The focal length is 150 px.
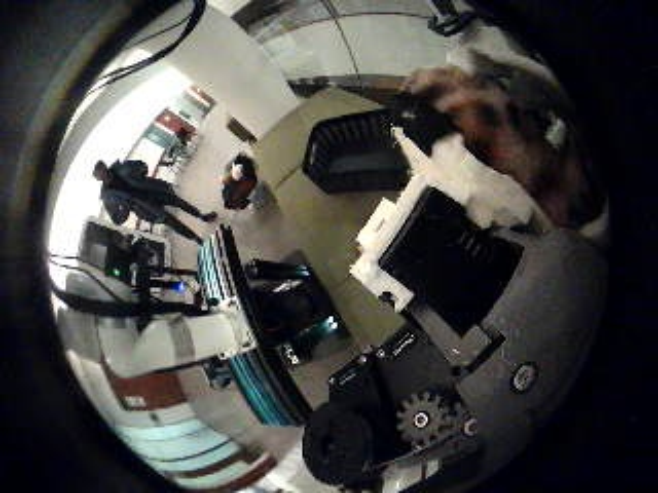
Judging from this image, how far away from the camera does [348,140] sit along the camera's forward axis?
2.029 feet

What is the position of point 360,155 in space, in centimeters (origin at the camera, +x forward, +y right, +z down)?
(60.2, 15.0, -38.0)

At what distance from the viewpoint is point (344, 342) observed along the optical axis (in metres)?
0.602

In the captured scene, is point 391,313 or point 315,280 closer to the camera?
point 391,313

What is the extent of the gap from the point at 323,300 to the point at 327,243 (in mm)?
284

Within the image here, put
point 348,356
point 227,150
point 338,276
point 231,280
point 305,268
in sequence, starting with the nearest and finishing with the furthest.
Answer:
1. point 231,280
2. point 338,276
3. point 305,268
4. point 348,356
5. point 227,150

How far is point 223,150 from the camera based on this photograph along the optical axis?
2.477m

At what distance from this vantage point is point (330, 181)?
20.09 inches

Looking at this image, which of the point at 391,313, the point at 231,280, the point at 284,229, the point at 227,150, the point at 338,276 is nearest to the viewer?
the point at 231,280

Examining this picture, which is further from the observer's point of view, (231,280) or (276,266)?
(276,266)

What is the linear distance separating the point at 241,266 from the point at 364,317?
0.432 m

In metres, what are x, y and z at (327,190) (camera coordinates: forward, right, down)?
(0.577, 0.008, -0.204)

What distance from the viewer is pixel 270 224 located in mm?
1388

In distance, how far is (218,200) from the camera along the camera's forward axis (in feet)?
6.232

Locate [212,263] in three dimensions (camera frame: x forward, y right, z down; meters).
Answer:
(0.420, -0.361, 0.068)

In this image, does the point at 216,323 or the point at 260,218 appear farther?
the point at 260,218

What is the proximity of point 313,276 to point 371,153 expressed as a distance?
24.17 inches

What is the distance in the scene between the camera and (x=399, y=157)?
0.530 metres

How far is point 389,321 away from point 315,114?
1169mm

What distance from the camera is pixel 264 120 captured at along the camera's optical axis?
1063mm

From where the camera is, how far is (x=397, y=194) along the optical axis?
51.7cm

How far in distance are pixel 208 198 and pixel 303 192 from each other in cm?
234.6

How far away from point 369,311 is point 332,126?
744 mm
